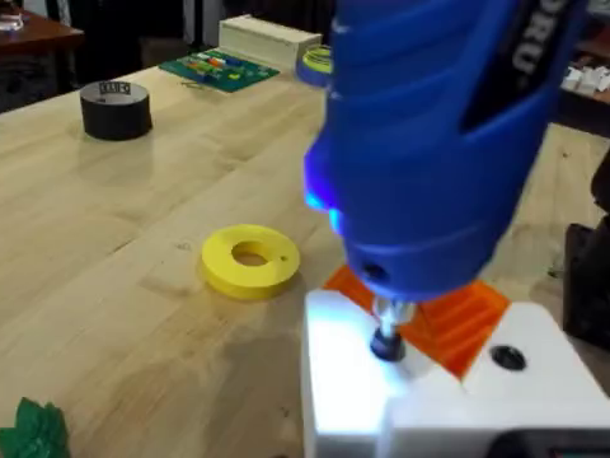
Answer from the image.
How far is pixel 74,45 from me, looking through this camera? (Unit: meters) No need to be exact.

Approx. 1.27 m

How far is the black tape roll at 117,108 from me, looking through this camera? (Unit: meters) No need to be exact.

Approx. 0.56 m

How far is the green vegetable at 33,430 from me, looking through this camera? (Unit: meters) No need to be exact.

Approx. 0.25 m

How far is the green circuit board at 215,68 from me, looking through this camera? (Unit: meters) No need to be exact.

Approx. 0.86 m

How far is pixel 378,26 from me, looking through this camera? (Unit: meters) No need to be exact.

Approx. 0.10 m

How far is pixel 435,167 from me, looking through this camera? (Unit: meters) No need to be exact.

Approx. 0.11 m

